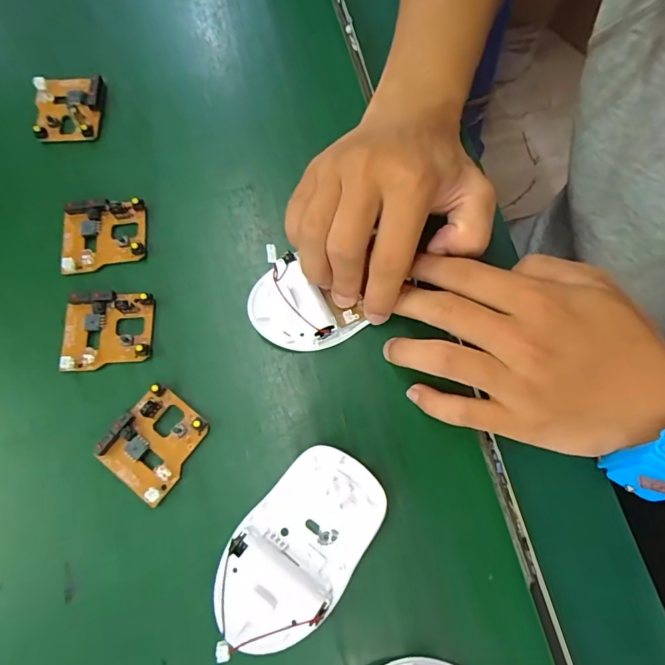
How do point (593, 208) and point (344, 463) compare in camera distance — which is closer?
point (344, 463)

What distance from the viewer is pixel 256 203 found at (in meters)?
0.285

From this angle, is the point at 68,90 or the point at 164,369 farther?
the point at 68,90

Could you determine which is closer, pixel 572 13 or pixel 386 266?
pixel 386 266

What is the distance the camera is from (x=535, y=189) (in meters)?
1.165

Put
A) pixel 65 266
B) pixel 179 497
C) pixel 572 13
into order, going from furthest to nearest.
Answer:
pixel 572 13, pixel 65 266, pixel 179 497

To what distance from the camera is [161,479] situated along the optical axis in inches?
9.28

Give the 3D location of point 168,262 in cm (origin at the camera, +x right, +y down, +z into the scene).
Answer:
(-10.1, -4.3, 27.8)

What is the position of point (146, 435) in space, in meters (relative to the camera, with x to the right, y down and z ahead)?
(-0.099, 0.055, 0.242)

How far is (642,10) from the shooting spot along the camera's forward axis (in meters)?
0.234

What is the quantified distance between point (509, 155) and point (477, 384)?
3.894 feet

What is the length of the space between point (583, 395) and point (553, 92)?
1297 millimetres

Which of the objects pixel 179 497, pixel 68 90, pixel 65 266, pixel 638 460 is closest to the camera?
pixel 638 460

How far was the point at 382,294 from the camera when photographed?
23.3 centimetres

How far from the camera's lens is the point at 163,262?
0.278 meters

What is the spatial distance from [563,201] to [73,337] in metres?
0.402

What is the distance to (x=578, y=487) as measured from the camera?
241 mm

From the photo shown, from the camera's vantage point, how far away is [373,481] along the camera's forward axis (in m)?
0.234

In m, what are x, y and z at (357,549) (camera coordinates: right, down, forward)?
(0.012, 0.107, 0.223)

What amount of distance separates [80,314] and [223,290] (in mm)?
84

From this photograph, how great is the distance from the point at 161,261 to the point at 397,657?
0.815 ft

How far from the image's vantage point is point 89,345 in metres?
0.258

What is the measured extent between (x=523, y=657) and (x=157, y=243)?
29.5 centimetres
